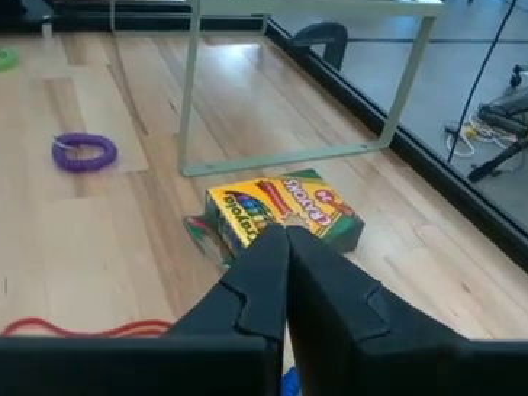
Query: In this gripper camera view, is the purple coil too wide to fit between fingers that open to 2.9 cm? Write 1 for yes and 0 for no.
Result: 1
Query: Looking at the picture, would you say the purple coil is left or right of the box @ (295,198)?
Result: left
